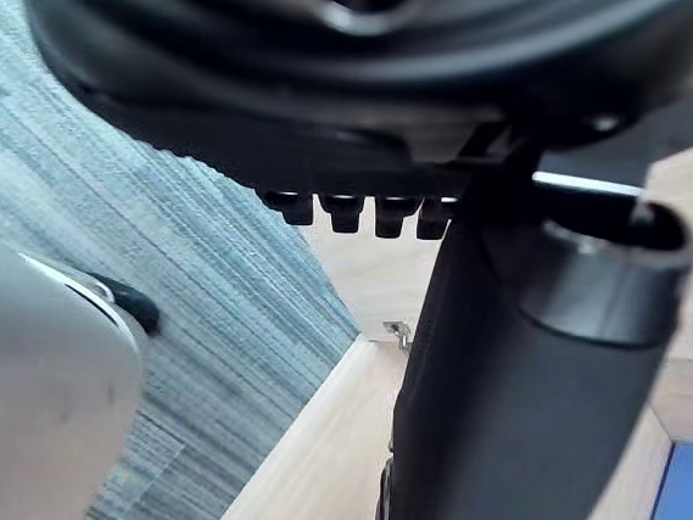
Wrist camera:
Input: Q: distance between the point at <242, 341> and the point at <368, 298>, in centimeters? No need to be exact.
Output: Roughly 22cm in a straight line.
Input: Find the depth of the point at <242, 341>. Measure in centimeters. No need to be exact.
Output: 59cm, roughly.
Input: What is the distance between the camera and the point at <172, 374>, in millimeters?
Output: Close to 540mm.
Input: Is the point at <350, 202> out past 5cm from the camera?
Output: Yes.
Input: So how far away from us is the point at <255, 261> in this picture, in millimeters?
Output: Roughly 617mm from the viewpoint.
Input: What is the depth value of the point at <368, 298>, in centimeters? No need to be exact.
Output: That's 56cm.
